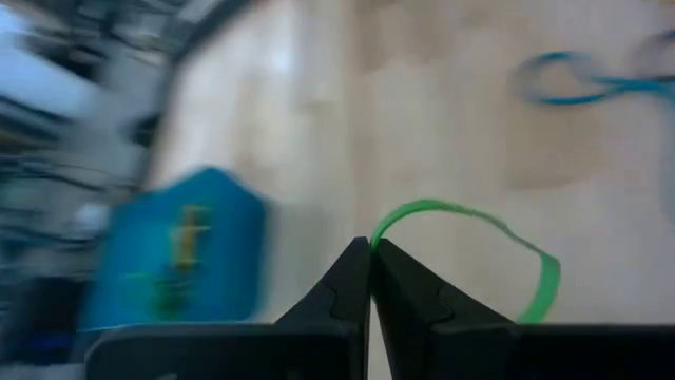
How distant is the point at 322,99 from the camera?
32.3 cm

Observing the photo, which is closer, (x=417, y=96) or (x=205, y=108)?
(x=417, y=96)

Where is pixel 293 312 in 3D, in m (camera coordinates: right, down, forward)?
(-0.009, 0.022, 0.062)

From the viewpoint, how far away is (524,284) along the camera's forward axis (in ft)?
0.554

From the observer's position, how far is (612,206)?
0.158 m

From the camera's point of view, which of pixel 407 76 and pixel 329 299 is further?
pixel 407 76

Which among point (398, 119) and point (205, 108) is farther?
point (205, 108)

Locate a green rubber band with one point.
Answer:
[480,248]

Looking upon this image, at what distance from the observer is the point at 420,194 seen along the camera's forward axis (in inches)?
8.80

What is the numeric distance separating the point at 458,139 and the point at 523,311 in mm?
108

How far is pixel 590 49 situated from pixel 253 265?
27.4cm

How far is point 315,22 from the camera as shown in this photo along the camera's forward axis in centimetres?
38.0

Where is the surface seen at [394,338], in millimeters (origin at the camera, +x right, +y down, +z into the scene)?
(12, 33, 78)

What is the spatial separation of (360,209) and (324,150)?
73 millimetres

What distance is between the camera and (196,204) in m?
0.332

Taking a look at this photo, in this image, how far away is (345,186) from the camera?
0.266 m

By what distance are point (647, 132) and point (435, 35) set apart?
0.517ft

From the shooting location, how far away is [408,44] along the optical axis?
0.278 metres
